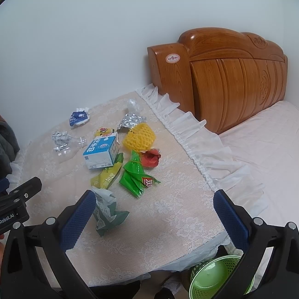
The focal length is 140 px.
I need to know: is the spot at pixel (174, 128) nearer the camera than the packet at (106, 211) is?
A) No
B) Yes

A) No

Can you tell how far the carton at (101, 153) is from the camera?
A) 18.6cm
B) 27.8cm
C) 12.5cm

B) 27.8cm

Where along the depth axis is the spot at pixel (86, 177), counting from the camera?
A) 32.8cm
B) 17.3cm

A) 32.8cm

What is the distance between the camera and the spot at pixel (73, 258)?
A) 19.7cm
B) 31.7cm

A) 19.7cm

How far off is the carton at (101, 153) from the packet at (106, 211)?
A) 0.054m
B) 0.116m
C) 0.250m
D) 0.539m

B) 0.116m

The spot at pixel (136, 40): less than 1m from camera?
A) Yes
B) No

A) Yes

